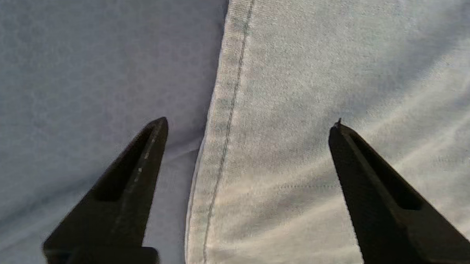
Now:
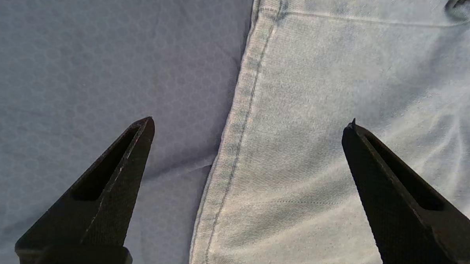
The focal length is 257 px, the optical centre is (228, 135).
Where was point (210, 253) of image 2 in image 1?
[208, 248]
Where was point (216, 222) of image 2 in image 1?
[210, 214]
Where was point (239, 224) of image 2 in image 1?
[238, 215]
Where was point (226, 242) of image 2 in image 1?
[225, 235]
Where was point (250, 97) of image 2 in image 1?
[238, 66]
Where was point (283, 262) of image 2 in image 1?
[294, 254]
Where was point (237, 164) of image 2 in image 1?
[228, 146]
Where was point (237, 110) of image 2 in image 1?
[222, 83]
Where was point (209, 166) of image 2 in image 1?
[196, 151]
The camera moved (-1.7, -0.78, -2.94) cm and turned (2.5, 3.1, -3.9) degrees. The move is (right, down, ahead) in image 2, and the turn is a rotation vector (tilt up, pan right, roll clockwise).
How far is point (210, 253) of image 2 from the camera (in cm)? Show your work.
Match in image 1: (208, 248)
Lens distortion: small
Corrected for the turn = (208, 248) rotated by (-2.5, -3.1, 3.9) degrees = (185, 260)
Parallax in x = 185 - 210 = -25 px
Pixels from centre = 185 - 228 = -43 px
Depth = (focal length * move right - pixels from centre * move ahead) / parallax = (257 * (-1.7) - (-43) * (-2.94)) / (-25) = (-436.9 - 126.42) / (-25) = -563.32 / (-25) = 22.5 cm
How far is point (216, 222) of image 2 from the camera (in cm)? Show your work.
Match in image 1: (210, 214)
Lens distortion: small
Corrected for the turn = (210, 214) rotated by (-2.5, -3.1, 3.9) degrees = (190, 225)
Parallax in x = 190 - 216 = -26 px
Pixels from centre = 190 - 228 = -38 px
Depth = (focal length * move right - pixels from centre * move ahead) / parallax = (257 * (-1.7) - (-38) * (-2.94)) / (-26) = (-436.9 - 111.72) / (-26) = -548.62 / (-26) = 21.1 cm
